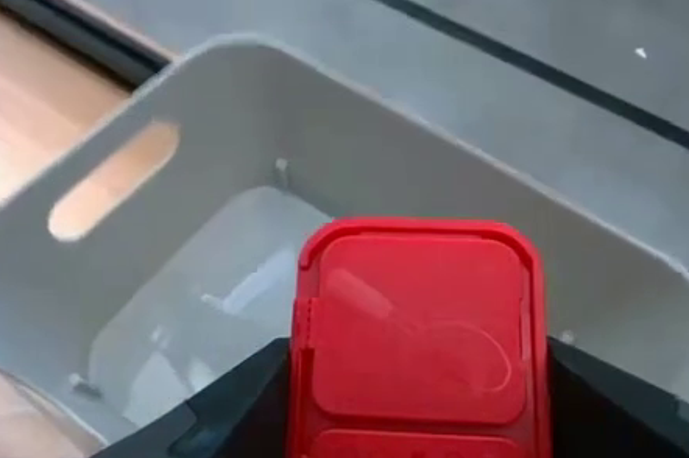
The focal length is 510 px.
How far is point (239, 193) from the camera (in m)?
0.240
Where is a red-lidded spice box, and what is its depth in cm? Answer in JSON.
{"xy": [420, 390], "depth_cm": 8.8}
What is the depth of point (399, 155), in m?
0.185
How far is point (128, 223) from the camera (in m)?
0.190
